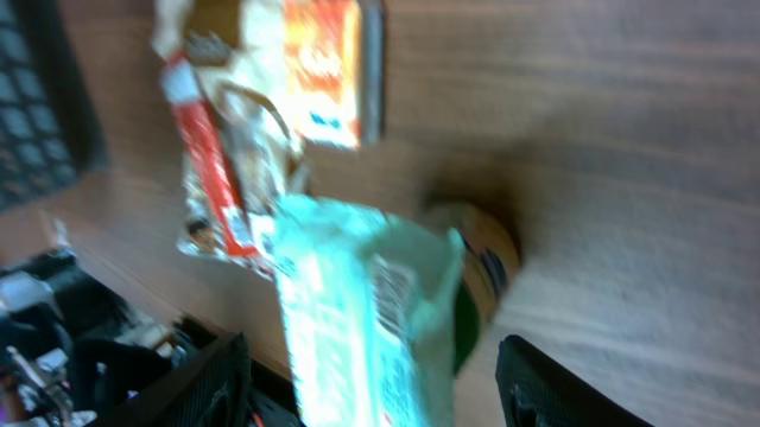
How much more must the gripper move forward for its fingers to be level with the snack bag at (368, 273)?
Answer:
3.2 centimeters from the fingertips.
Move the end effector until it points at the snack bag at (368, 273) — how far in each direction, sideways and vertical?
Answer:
Translate 0.3 centimeters to the left and 0.2 centimeters up.
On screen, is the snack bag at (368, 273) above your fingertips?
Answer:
Yes.
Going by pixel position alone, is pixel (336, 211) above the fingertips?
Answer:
Yes.
